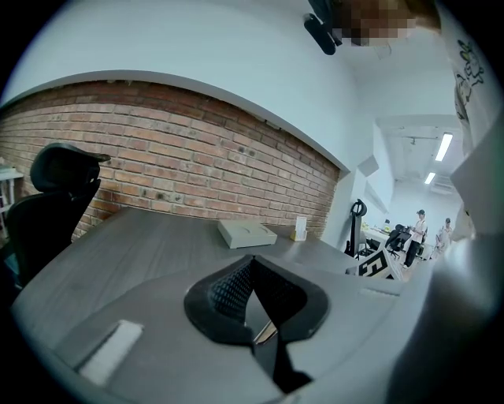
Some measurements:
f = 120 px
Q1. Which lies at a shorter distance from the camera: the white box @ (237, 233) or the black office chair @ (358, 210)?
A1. The white box.

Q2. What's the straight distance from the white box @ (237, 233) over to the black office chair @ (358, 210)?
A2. 51.2 inches.

